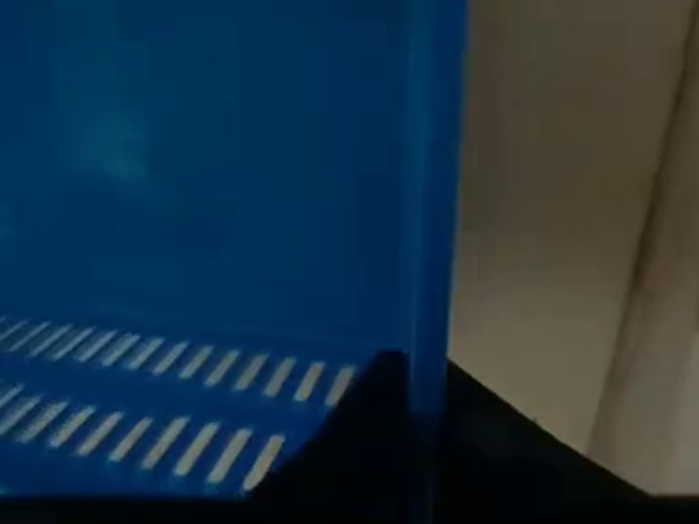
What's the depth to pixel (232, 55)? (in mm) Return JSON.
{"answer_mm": 140}
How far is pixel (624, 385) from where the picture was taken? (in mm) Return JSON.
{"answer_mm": 134}
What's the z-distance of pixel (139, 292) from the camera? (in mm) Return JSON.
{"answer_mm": 172}
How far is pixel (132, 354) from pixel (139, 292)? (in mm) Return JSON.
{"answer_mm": 19}
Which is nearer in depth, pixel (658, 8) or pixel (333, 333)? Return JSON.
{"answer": "pixel (658, 8)"}
